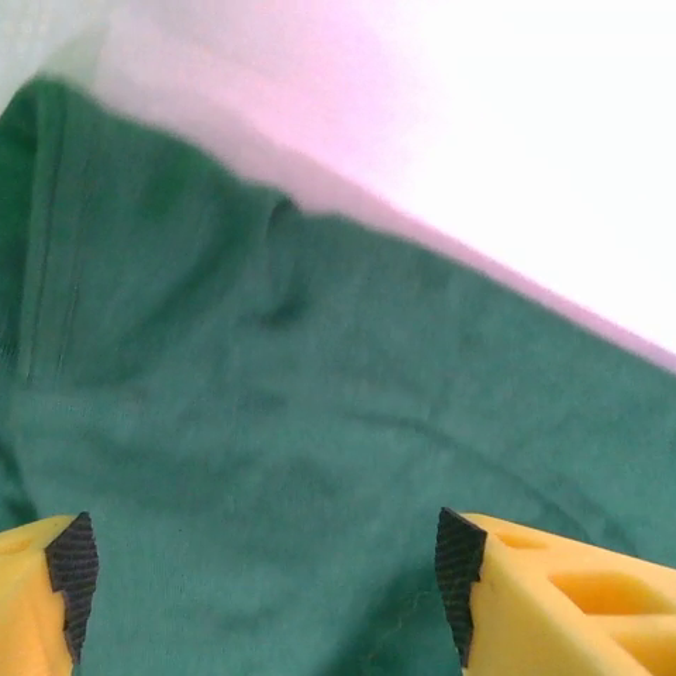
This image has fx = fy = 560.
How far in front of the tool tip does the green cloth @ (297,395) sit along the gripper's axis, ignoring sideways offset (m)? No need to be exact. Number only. 0.06
